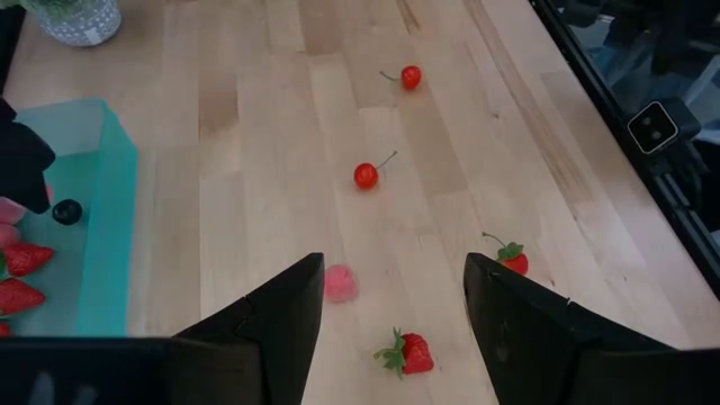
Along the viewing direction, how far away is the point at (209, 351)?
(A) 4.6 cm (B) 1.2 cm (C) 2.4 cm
A
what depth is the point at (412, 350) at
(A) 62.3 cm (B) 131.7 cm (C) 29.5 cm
C
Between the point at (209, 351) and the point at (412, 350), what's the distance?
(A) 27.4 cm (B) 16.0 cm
A
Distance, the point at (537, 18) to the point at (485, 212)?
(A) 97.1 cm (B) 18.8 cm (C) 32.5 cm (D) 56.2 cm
C
